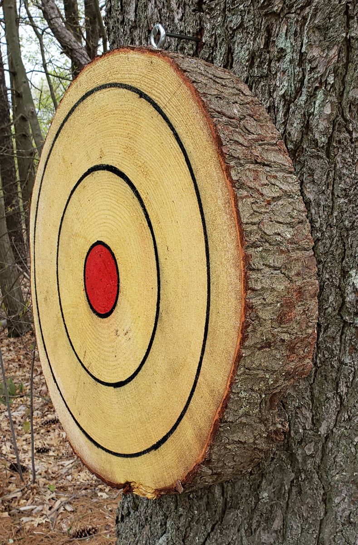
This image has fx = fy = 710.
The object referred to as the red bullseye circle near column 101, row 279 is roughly 7.5 cm long.
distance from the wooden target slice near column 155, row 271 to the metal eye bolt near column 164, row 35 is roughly 22.6 cm
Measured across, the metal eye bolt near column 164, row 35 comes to 2.2 cm.
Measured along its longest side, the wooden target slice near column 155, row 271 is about 39.5 cm.
